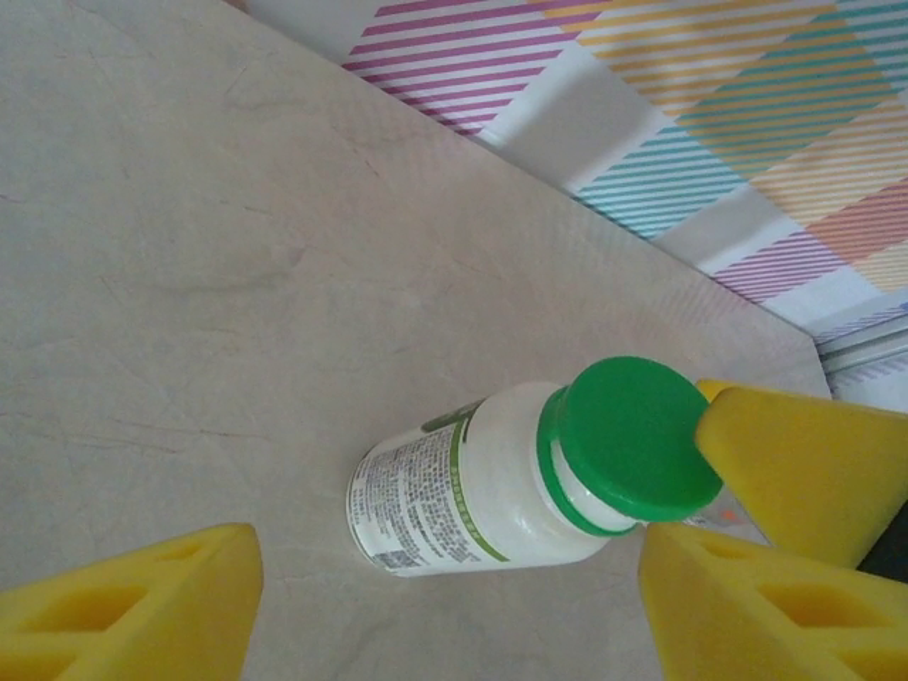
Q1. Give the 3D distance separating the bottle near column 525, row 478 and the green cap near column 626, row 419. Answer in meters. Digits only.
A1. 0.028

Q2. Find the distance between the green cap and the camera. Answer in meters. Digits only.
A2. 0.126

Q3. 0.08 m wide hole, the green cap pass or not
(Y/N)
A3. Y

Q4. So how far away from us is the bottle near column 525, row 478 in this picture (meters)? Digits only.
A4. 0.135

